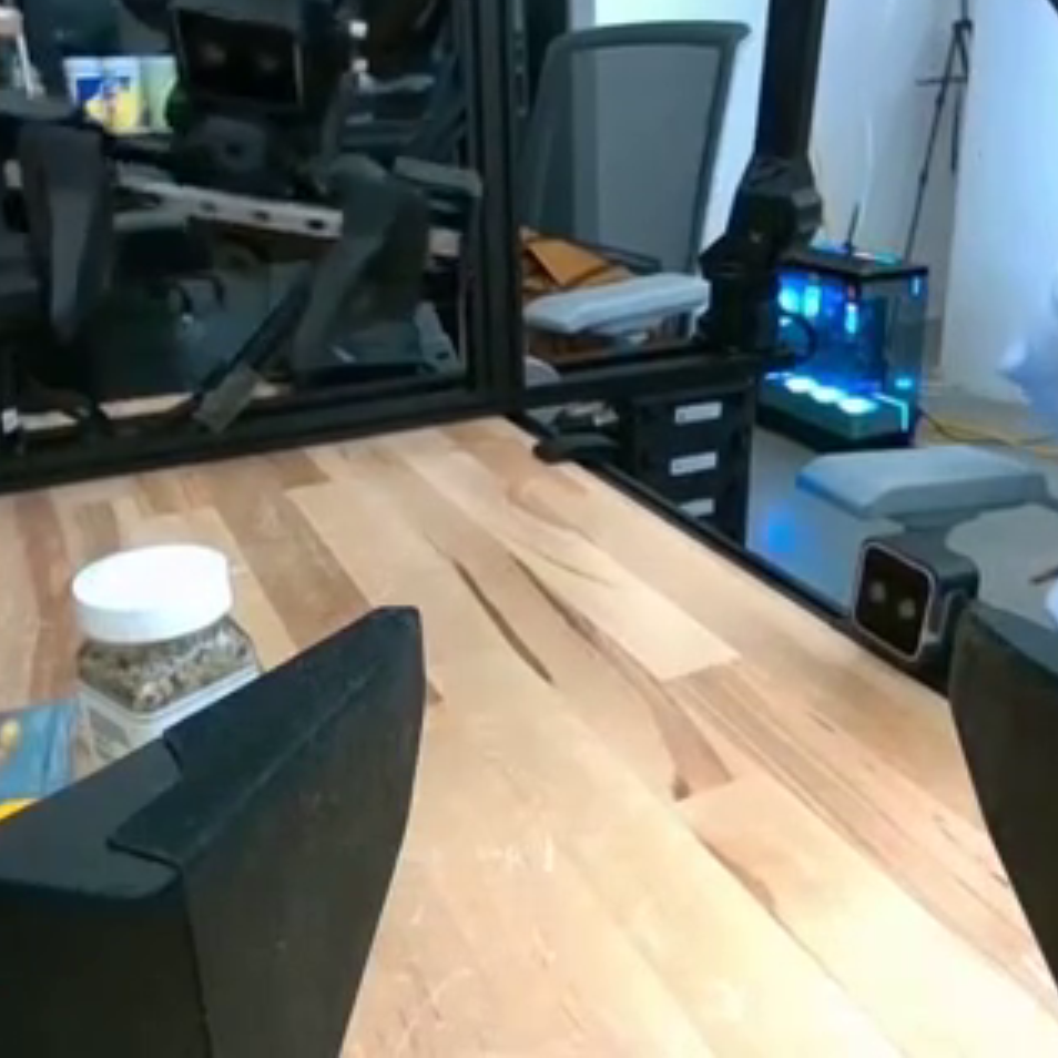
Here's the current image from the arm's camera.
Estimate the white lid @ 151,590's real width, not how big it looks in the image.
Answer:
4.4 centimetres
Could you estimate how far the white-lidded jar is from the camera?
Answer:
31.6 centimetres
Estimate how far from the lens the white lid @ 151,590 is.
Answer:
31.7 centimetres
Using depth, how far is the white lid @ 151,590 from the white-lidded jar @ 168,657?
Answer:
2.0 centimetres
